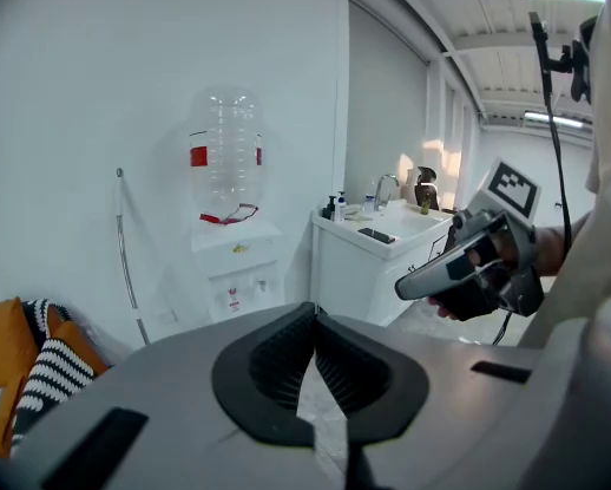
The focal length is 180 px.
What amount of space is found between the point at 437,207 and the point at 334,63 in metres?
1.799

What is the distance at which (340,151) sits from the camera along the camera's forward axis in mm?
951

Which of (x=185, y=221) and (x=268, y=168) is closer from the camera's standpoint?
(x=185, y=221)

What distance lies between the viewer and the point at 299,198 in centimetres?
92.1

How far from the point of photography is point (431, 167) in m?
1.850

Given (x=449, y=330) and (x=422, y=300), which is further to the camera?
(x=422, y=300)

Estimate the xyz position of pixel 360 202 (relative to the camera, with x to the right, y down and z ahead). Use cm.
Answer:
(44.1, -33.9, 135.7)

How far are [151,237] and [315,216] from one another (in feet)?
2.596

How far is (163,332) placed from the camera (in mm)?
765

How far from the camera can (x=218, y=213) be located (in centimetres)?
57.2

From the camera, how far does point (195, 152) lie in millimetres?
450

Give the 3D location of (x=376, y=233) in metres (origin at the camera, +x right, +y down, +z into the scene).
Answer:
(0.329, -0.051, 0.781)

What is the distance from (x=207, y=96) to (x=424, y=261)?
1.336 metres

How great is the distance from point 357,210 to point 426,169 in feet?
3.901

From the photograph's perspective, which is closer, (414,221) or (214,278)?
(214,278)

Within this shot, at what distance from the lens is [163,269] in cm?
67.7

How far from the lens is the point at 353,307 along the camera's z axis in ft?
2.891

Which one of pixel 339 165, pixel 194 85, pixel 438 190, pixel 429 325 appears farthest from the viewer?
pixel 438 190

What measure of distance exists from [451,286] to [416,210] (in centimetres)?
141.1

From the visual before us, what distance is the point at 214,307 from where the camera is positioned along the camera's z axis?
57.4 centimetres

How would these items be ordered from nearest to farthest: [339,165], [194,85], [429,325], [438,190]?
1. [194,85]
2. [339,165]
3. [429,325]
4. [438,190]

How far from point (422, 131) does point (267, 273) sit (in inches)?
93.85

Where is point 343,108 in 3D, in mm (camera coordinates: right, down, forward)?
(220, -799, 850)
